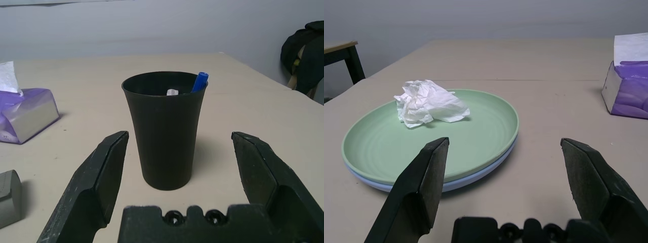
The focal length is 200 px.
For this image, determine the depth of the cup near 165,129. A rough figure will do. About 7 inches.
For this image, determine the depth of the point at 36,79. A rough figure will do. About 26 inches.
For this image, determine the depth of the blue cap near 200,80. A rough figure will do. About 7 inches.
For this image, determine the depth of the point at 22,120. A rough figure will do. About 12 inches.
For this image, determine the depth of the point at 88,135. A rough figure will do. About 13 inches.
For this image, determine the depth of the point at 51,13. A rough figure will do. About 50 inches.
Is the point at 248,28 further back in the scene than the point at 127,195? Yes.
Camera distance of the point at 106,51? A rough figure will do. About 54 inches.
